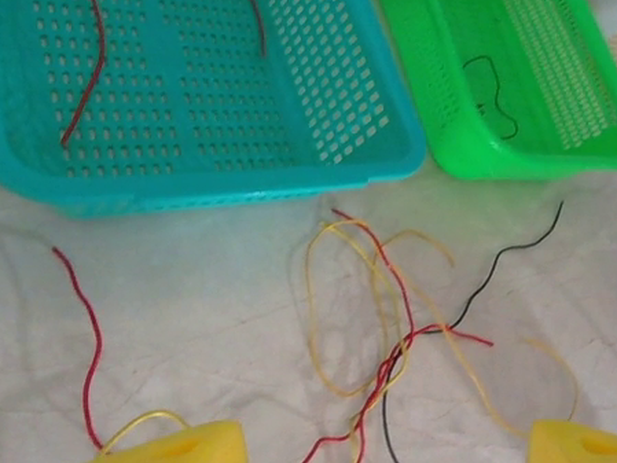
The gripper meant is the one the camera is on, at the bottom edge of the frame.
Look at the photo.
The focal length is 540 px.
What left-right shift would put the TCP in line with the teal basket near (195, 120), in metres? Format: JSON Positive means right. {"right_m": -0.143}
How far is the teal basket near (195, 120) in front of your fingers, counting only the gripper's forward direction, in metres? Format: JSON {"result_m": 0.345}
